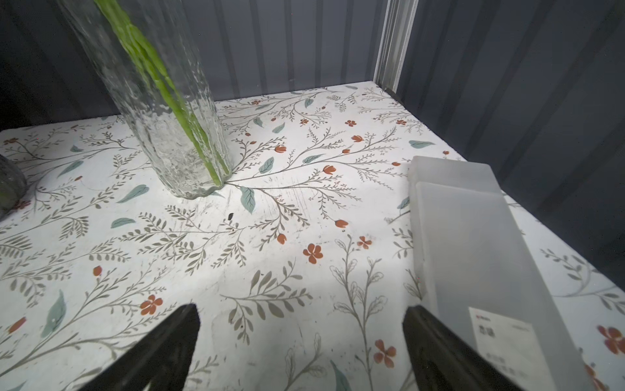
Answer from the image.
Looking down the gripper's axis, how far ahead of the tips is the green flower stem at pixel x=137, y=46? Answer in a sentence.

Only counting the approach direction, the green flower stem at pixel x=137, y=46 is forward of the fingertip plane by 4.3 inches.

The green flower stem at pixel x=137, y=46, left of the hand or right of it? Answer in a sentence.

Relative to the gripper, the green flower stem at pixel x=137, y=46 is on the left.

